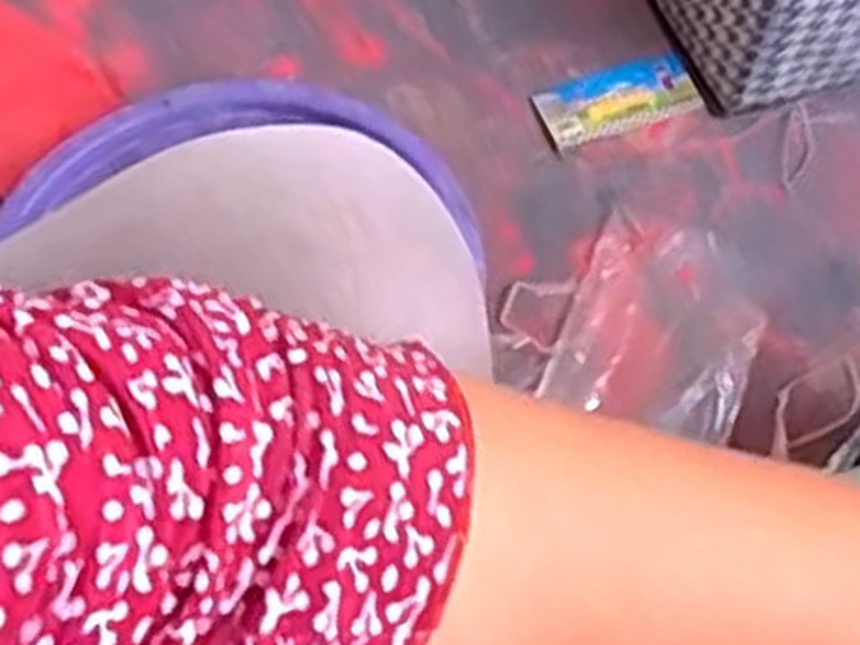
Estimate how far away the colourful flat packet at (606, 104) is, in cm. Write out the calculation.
Edge pixels: (540, 125), (691, 78)
Actual size: about 12.0 cm
Apparent size = sqrt((691 - 540)^2 + (125 - 78)^2) = 158 px
Focal length: about 1310 px
Distance from the camera = focal length * actual size / apparent size = 1310 * 12.0 / 158 = 99.5 cm
